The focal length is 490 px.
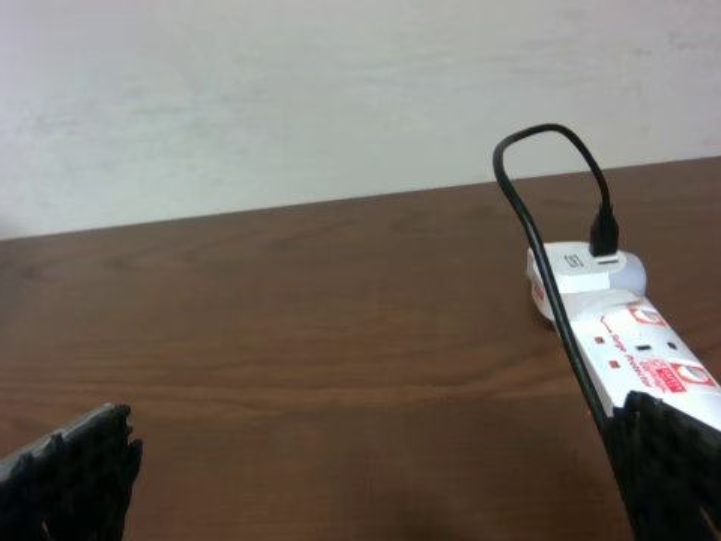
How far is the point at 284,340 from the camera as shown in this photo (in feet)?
1.295

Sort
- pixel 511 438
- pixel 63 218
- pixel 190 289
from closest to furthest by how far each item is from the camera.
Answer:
1. pixel 511 438
2. pixel 190 289
3. pixel 63 218

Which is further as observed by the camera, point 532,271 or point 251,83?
point 251,83

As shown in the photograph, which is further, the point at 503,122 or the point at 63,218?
the point at 63,218

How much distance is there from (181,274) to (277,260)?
0.342 ft

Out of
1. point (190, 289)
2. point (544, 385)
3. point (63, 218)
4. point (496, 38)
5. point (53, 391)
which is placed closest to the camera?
point (544, 385)

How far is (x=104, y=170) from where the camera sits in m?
0.613

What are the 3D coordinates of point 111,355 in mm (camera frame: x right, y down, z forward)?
(-211, 72, 411)

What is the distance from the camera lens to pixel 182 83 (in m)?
0.555

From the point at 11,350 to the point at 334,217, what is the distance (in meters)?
0.348

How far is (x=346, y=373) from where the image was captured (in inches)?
13.86

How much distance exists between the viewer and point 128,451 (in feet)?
0.311

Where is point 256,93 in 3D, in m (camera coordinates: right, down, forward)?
(-0.120, -0.203, 0.559)

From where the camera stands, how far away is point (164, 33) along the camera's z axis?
1.733ft

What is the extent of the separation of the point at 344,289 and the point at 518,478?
0.228 meters

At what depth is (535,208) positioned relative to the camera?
0.525 meters

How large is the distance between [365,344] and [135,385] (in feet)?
0.591

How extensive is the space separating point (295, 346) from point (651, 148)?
0.490 metres

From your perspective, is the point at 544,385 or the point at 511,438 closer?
the point at 511,438

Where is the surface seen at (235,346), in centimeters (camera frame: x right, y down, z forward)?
(-10.3, 6.2, 39.9)

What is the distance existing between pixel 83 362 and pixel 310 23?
40.3cm

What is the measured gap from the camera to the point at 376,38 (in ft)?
1.722

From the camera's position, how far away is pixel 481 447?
0.284 meters
